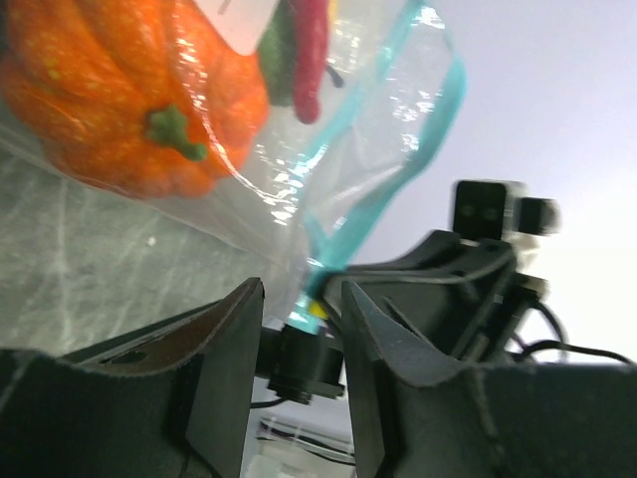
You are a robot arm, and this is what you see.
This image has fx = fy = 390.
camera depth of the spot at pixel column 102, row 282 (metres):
0.266
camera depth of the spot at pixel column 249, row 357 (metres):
0.123
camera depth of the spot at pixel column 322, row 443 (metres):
0.760
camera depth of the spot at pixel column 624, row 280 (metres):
0.674
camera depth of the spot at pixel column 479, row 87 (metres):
0.709
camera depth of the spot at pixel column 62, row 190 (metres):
0.220
